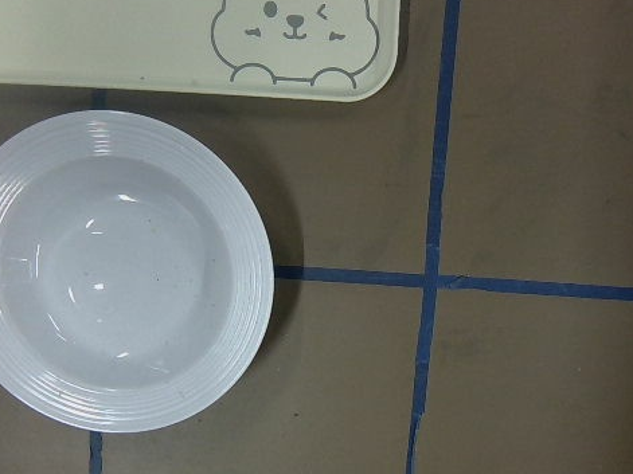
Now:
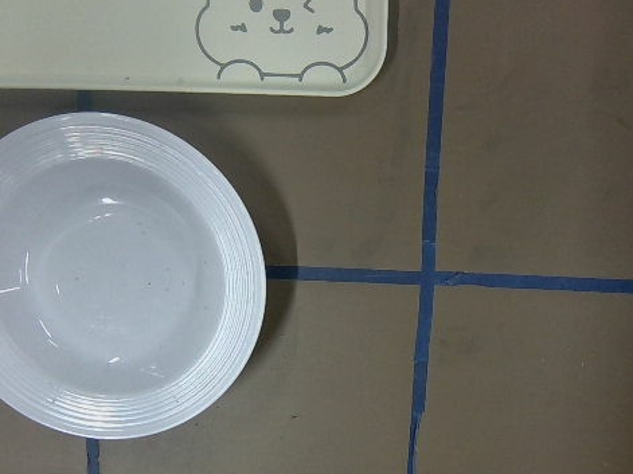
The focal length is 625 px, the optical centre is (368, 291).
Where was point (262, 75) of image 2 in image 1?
[275, 79]
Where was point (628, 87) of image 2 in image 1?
[629, 101]
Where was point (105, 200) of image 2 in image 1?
[117, 197]
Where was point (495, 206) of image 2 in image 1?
[498, 212]
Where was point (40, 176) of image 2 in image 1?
[54, 171]
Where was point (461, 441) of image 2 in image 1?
[459, 441]
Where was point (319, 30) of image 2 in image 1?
[331, 36]
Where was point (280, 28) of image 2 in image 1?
[293, 34]
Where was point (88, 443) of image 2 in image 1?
[91, 436]
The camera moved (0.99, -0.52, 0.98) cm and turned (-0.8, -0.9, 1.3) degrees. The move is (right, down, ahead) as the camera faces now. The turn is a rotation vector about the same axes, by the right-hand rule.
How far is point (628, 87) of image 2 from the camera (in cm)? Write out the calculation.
Same point in image 1: (629, 101)
Lens distortion: small
Corrected for the turn = (629, 101) rotated by (0.8, 0.9, -1.3) degrees = (637, 84)
Shift in x = 637 - 628 = 9 px, too small to triangulate
Estimated depth ≈ 42.6 cm
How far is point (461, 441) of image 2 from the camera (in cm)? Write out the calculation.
Same point in image 1: (459, 441)
Lens distortion: small
Corrected for the turn = (459, 441) rotated by (0.8, 0.9, -1.3) degrees = (472, 430)
Shift in x = 472 - 461 = 11 px
Pixels from centre = 472 - 368 = 104 px
Depth = (focal length × move right - pixels from centre × move ahead) / shift = (625 × 0.99 - 104 × 0.98) / 11 = (618.75 - 101.92) / 11 = 516.83 / 11 = 47.0 cm
